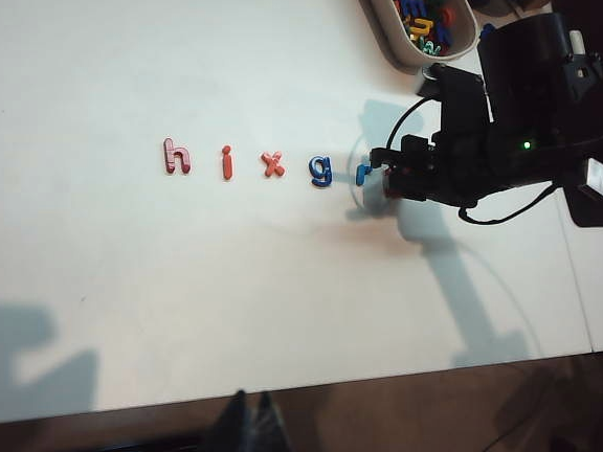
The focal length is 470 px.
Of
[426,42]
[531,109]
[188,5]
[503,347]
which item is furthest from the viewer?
[426,42]

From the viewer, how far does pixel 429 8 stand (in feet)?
1.947

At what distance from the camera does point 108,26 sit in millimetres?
439

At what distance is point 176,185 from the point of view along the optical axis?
42.5 cm

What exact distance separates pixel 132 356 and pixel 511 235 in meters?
0.447

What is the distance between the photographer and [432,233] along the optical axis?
531 mm

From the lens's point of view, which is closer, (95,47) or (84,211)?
(84,211)

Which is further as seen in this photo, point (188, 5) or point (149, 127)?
point (188, 5)

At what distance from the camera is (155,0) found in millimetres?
467

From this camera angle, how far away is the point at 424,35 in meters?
0.579

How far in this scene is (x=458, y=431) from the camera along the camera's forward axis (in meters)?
1.328

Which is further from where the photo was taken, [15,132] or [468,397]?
[468,397]

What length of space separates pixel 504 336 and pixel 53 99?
1.664ft

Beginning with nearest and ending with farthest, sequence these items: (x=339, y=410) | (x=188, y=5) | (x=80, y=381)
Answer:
(x=80, y=381) < (x=188, y=5) < (x=339, y=410)

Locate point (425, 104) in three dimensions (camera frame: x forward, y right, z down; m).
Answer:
(0.582, 0.152, -0.149)

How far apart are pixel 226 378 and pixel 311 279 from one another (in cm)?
11.8

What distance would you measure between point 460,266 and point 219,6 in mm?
383

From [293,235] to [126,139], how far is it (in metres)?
0.175

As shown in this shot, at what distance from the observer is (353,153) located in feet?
1.695

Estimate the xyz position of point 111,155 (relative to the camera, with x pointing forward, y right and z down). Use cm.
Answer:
(40.9, -16.4, -6.1)

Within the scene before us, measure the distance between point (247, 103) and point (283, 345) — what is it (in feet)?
0.789

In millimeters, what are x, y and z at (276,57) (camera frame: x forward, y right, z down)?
(509, -26, -182)

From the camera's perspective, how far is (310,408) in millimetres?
1181
